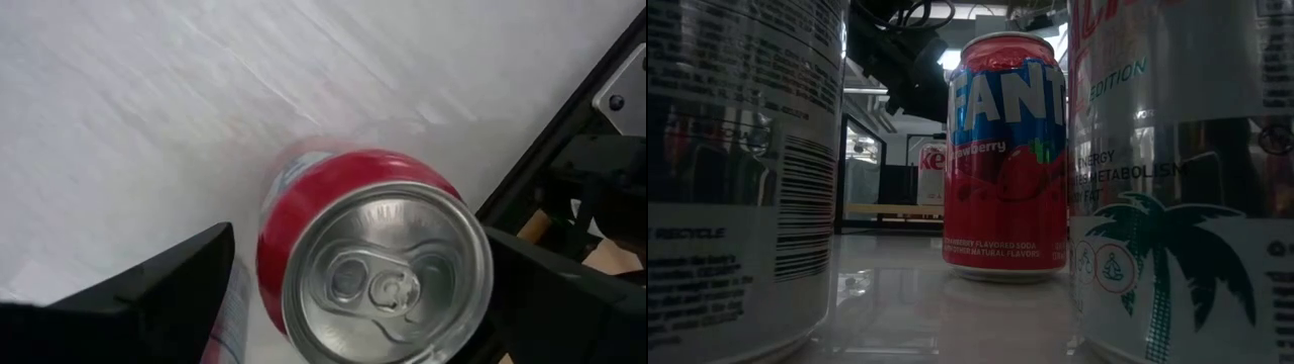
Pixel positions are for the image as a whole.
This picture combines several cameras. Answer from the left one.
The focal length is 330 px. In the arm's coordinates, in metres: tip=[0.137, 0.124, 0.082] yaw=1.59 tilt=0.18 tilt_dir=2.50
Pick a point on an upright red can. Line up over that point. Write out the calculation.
Upright red can: pixel (379, 257)
Spot straight below the gripper: (353, 237)
Offset right in the picture ≈ 0.001 m
Offset up in the picture ≈ 0.005 m (as if seen from straight overhead; perspective puts the point's pixel below the landing spot)
Picture right, in the arm's axes = (cos(yaw), sin(yaw)) = (cos(1.59), sin(1.59)) = (-0.019, 1.000)
Picture up, in the arm's axes = (-sin(yaw), cos(yaw)) = (-1.000, -0.019)
Move = offset right × picture right + offset up × picture up = 0.001 × (-0.019, 1.000) + 0.005 × (-1.000, -0.019) = (-0.005, 0.001) m
Target = tip + move = (0.137, 0.124) + (-0.005, 0.001) = (0.132, 0.125) m
Distance to move = √((-0.005)² + 0.001²) = 0.005 m
Lined up before the move (within 0.02 m)? 0.005 < 0.02, so yes
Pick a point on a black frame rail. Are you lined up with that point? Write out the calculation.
Black frame rail: pixel (596, 82)
Spot straight below the gripper: (353, 237)
Offset right in the picture ≈ 0.184 m
Offset up in the picture ≈ 0.060 m
Picture right, in the arm's axes = (cos(yaw), sin(yaw)) = (cos(1.59), sin(1.59)) = (-0.019, 1.000)
Picture up, in the arm's axes = (-sin(yaw), cos(yaw)) = (-1.000, -0.019)
Move = offset right × picture right + offset up × picture up = 0.184 × (-0.019, 1.000) + 0.060 × (-1.000, -0.019) = (-0.063, 0.183) m
Target = tip + move = (0.137, 0.124) + (-0.063, 0.183) = (0.074, 0.307) m
Distance to move = √((-0.063)² + 0.183²) = 0.194 m
Lined up (within 0.02 m)? 0.194 ≥ 0.02, so no
